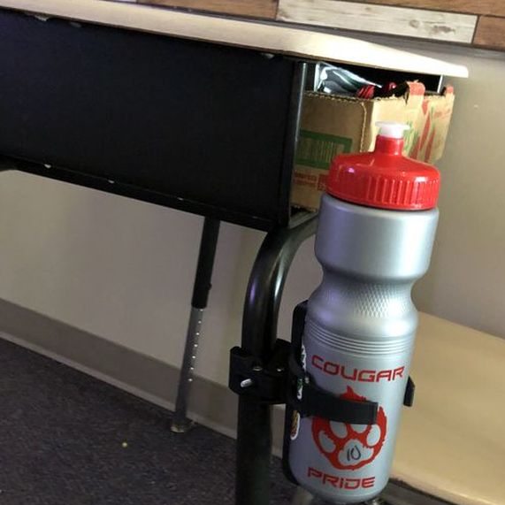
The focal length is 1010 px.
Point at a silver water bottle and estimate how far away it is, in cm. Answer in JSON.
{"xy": [363, 314], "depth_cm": 67.2}
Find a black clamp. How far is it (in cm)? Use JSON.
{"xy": [260, 374], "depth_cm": 72.3}
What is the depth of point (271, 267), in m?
0.712
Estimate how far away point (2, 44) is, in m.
0.746
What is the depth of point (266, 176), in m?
0.693
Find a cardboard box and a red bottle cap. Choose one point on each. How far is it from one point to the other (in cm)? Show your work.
Cardboard box: at (361, 132), depth ≈ 71.5 cm
Red bottle cap: at (385, 176), depth ≈ 63.9 cm
Difference across the image ≈ 4.1 cm
Depth difference = 71.5 - 63.9 = 7.6 cm
Total distance = √(difference across the image² + depth difference²) = √(4.1² + 7.6²) = 8.6 cm
